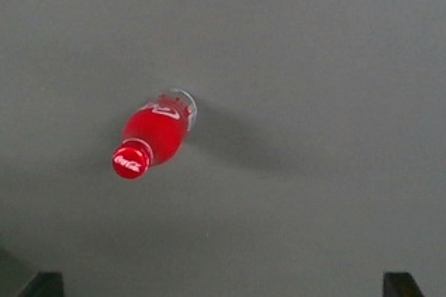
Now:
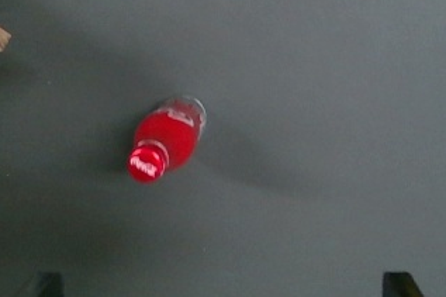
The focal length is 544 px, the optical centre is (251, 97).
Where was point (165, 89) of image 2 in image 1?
[153, 83]
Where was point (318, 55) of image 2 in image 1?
[299, 37]
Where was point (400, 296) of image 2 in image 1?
on the gripper
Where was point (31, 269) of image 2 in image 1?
[45, 267]
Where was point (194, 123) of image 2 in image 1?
[181, 116]
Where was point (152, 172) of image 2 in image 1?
[137, 168]
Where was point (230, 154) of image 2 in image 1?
[222, 141]
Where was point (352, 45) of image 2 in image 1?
[331, 24]
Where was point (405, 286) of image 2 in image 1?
on the gripper
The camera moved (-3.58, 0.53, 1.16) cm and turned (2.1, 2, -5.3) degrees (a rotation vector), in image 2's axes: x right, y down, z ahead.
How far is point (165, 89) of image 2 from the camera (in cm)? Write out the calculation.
Match in image 1: (153, 83)
Lens distortion: small
Without the rotation = (153, 83) rotated by (-2.1, -2, 5.3) degrees = (134, 93)
Parallax in x = 134 - 165 = -31 px
Pixels from centre = 134 - 251 = -117 px
Depth = (focal length * move right - pixels from centre * move ahead) / parallax = (544 * (-3.58) - (-117) * 1.16) / (-31) = (-1947.52 - (-135.72)) / (-31) = -1811.8 / (-31) = 58.4 cm
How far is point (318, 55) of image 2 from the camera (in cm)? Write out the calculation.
Match in image 1: (299, 37)
Lens distortion: small
Without the rotation = (299, 37) rotated by (-2.1, -2, 5.3) degrees = (284, 61)
Parallax in x = 284 - 318 = -34 px
Pixels from centre = 284 - 251 = 33 px
Depth = (focal length * move right - pixels from centre * move ahead) / parallax = (544 * (-3.58) - 33 * 1.16) / (-34) = (-1947.52 - 38.28) / (-34) = -1985.8 / (-34) = 58.4 cm
